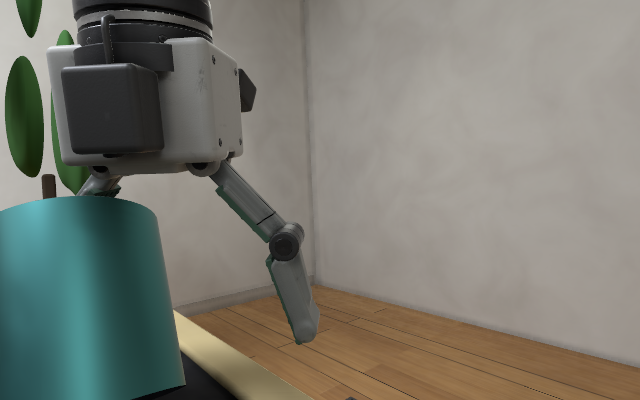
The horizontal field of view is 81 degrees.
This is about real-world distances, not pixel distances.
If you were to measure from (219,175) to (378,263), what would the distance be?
2689mm

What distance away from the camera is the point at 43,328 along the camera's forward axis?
0.521 ft

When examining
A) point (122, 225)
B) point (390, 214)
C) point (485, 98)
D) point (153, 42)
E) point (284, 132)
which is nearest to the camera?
point (153, 42)

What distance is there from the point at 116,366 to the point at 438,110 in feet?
7.931

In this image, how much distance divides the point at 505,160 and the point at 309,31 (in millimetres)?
2073

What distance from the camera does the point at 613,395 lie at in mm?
1452

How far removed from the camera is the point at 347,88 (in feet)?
9.673

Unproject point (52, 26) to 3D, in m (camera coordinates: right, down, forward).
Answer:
(-1.534, -0.995, 2.147)

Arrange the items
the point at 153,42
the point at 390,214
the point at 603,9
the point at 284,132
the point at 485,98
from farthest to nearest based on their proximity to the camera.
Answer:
the point at 284,132 > the point at 390,214 > the point at 485,98 > the point at 603,9 > the point at 153,42

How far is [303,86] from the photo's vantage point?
3303mm

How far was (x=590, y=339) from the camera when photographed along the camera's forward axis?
70.29 inches

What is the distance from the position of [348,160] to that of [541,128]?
1.406m

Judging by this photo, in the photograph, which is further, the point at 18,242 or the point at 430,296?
the point at 430,296

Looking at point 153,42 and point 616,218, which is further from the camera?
point 616,218

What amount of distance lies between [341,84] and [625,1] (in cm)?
179.5

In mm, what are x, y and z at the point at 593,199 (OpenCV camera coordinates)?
(1276, -2, 1747)

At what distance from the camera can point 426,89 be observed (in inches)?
94.56

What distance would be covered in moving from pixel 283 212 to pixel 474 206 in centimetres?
154.9

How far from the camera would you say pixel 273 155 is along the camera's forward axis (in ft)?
10.161

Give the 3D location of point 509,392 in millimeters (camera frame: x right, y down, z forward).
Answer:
(762, 774, 1505)

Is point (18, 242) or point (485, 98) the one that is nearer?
point (18, 242)

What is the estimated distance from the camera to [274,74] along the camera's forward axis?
3.110 m

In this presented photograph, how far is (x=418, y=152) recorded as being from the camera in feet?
8.114
